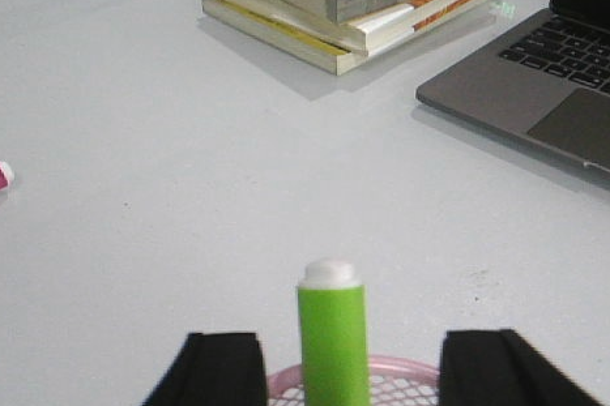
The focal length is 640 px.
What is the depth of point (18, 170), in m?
0.368
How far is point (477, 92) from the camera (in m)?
0.447
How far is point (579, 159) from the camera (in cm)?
38.8
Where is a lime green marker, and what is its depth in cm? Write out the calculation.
Pixel: (331, 293)
Opposite edges: (305, 399), (369, 396)
Apparent span = sqrt((369 - 305)^2 + (399 - 396)^2) = 64 px
True span ≈ 1.1 cm
Depth = focal length * true span / apparent span = 640 * 1.1 / 64 = 11.0 cm
